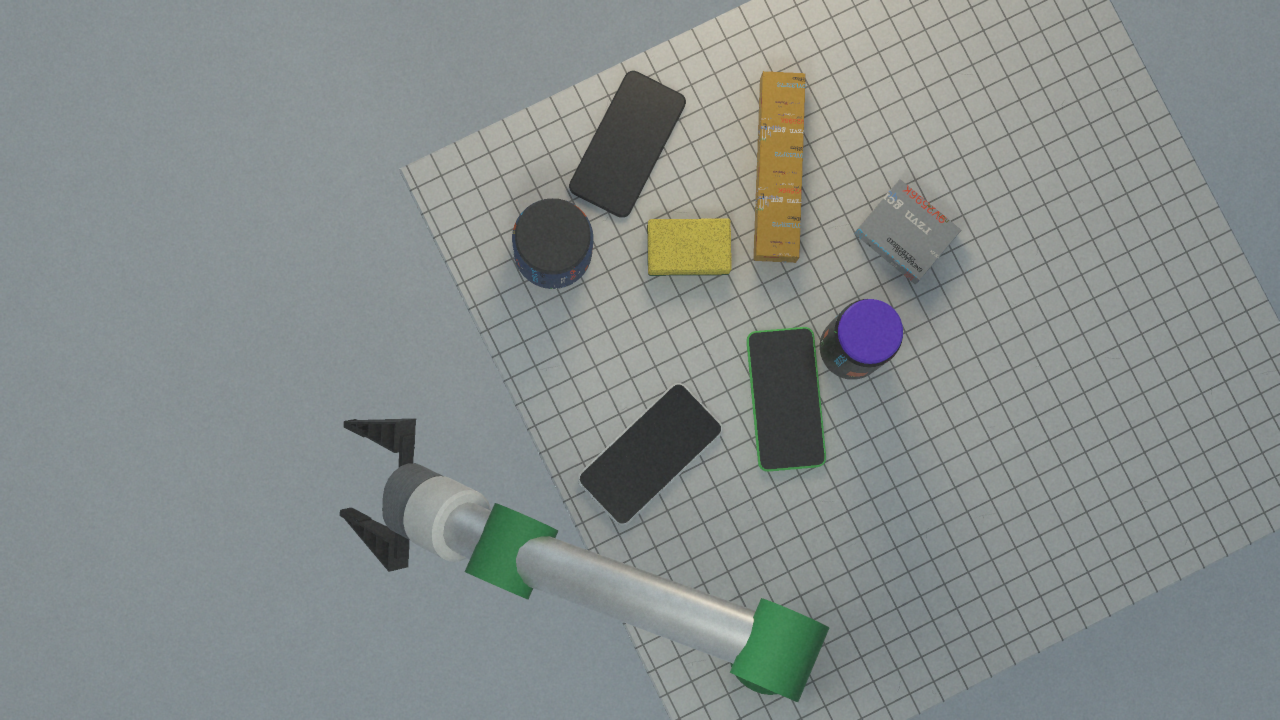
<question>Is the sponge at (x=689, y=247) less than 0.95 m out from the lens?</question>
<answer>No.</answer>
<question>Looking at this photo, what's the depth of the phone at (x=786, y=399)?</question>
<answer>2.30 m from the camera.</answer>
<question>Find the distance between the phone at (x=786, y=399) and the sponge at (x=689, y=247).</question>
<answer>Roughly 0.19 m.</answer>
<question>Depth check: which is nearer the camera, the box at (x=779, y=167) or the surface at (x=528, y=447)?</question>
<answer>The nearer one is the box at (x=779, y=167).</answer>
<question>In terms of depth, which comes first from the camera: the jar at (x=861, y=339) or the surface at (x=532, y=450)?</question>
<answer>The nearer one is the jar at (x=861, y=339).</answer>
